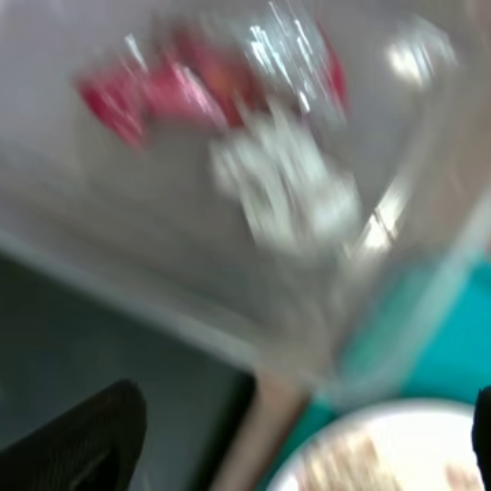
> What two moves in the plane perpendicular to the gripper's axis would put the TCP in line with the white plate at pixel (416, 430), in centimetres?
right by 6.3; down by 13.9
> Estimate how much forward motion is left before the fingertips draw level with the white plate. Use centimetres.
11.5
